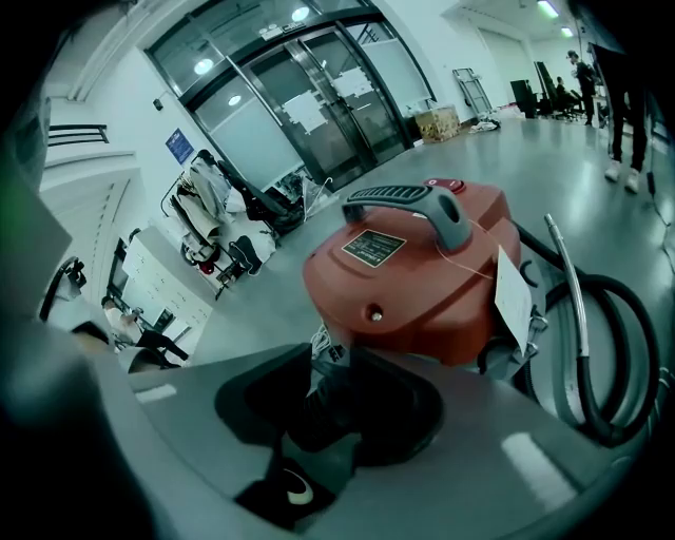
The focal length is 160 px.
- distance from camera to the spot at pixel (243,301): 5.1ft
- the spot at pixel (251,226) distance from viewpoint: 6.4ft
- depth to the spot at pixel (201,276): 6.7ft
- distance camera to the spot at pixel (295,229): 7.2ft
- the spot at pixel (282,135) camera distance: 6.3ft
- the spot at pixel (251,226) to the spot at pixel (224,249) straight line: 1.7ft
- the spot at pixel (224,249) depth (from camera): 6.4ft
